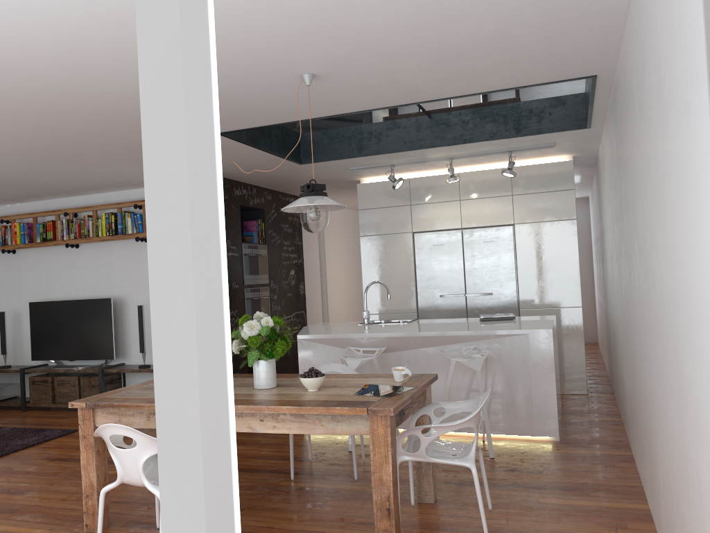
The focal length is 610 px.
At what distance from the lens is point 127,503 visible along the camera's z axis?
3.88 meters

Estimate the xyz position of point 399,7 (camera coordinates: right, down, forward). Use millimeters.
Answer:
(192, -1129, 2688)

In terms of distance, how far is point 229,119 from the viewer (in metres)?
4.33

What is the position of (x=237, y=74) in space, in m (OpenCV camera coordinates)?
(-0.65, -1.07, 3.42)

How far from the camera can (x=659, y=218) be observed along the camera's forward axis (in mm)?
2300

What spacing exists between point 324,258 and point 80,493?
5575 mm

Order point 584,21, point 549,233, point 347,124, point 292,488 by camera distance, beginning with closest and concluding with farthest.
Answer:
point 584,21 → point 292,488 → point 347,124 → point 549,233

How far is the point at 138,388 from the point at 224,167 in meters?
2.87

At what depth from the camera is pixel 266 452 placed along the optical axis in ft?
16.0

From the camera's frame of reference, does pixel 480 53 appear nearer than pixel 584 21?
No

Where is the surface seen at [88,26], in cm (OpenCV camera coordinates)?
(-117, -105, 270)

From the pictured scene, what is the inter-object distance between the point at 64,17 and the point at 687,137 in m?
2.43

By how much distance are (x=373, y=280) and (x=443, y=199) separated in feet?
4.01

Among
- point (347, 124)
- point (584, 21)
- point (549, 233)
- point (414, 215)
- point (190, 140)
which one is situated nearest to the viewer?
point (190, 140)

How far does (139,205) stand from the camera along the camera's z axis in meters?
6.90

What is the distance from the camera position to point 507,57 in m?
3.39

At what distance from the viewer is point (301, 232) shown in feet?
27.8

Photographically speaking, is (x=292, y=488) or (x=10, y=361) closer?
(x=292, y=488)

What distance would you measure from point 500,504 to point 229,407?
2.89 metres

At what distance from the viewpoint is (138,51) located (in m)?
1.04

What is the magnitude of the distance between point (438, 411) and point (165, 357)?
4249 millimetres

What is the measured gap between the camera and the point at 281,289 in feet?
25.5

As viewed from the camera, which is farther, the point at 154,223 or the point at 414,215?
the point at 414,215
